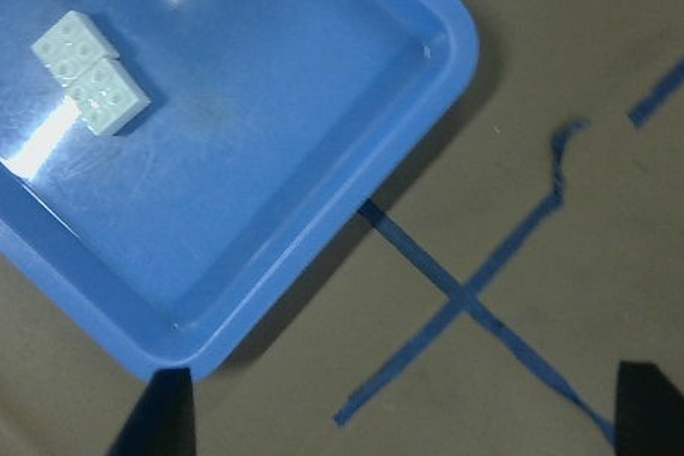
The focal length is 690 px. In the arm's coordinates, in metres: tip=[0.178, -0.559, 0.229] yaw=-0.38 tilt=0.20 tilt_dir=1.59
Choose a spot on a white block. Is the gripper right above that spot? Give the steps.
White block: at (72, 47)
Going straight down, the gripper lands at: (405, 262)
Error right in the image ≈ -0.183 m
Error up in the image ≈ 0.124 m
Image right, in the arm's axes = (cos(yaw), sin(yaw)) = (cos(-0.38), sin(-0.38)) = (0.929, -0.371)
Image up, in the arm's axes = (-sin(yaw), cos(yaw)) = (0.371, 0.929)
Move = error right × image right + error up × image up = -0.183 × (0.929, -0.371) + 0.124 × (0.371, 0.929) = (-0.124, 0.183) m
Goal = tip + move = (0.178, -0.559) + (-0.124, 0.183) = (0.054, -0.376) m
Length of the move = √((-0.124)² + 0.183²) = 0.221 m
Lined up (within 0.02 m)? 0.221 ≥ 0.02, so no
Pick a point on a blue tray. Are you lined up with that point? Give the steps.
Blue tray: at (294, 51)
Going straight down, the gripper lands at: (405, 262)
Error right in the image ≈ -0.060 m
Error up in the image ≈ 0.120 m
Image right, in the arm's axes = (cos(yaw), sin(yaw)) = (cos(-0.38), sin(-0.38)) = (0.929, -0.371)
Image up, in the arm's axes = (-sin(yaw), cos(yaw)) = (0.371, 0.929)
Move = error right × image right + error up × image up = -0.060 × (0.929, -0.371) + 0.120 × (0.371, 0.929) = (-0.011, 0.134) m
Goal = tip + move = (0.178, -0.559) + (-0.011, 0.134) = (0.167, -0.425) m
Length of the move = √((-0.011)² + 0.134²) = 0.134 m
Lined up (within 0.02 m)? 0.134 ≥ 0.02, so no
